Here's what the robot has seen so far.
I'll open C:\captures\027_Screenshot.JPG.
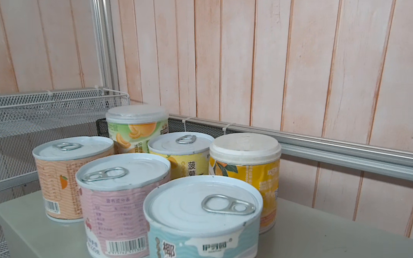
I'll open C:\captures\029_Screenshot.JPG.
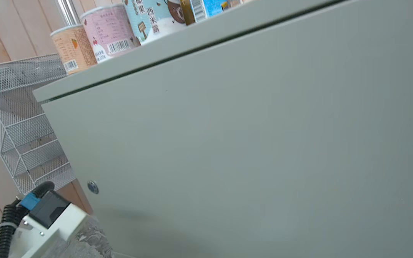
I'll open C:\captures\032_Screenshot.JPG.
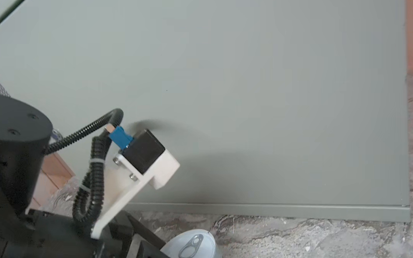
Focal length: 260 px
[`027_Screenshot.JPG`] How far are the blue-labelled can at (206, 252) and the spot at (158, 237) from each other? 2.8 centimetres
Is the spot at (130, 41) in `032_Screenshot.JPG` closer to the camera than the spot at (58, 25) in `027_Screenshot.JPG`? yes
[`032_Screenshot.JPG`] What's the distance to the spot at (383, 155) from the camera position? 22.5 centimetres
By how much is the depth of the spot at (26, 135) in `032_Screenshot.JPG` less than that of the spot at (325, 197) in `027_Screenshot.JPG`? 27.4 centimetres
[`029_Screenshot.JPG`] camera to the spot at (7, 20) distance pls 75.4 centimetres
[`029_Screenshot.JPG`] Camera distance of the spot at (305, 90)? 22.3 centimetres
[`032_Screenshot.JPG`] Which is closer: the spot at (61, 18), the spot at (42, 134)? the spot at (42, 134)
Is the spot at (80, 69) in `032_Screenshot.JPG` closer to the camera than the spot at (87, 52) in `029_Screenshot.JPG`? yes
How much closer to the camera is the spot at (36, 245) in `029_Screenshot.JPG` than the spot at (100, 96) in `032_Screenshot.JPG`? 9.9 centimetres
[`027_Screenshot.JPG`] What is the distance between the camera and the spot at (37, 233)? 23.7 centimetres
